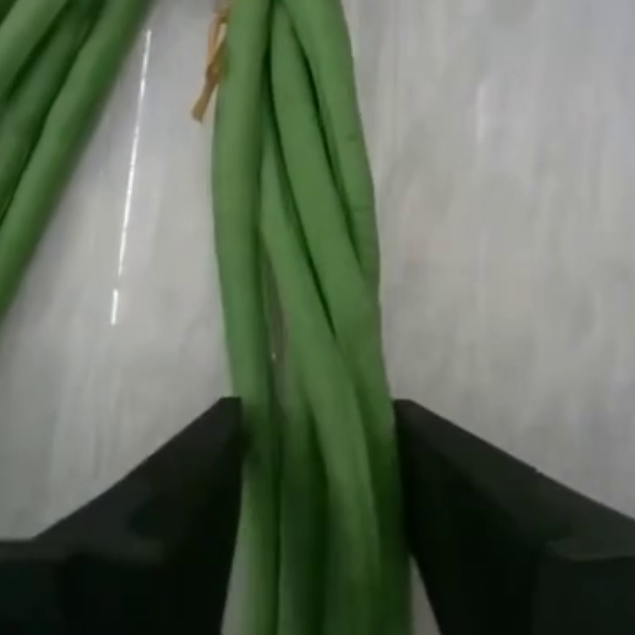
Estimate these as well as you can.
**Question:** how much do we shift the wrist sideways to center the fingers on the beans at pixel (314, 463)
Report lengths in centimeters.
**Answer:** Left 0.1 centimetres

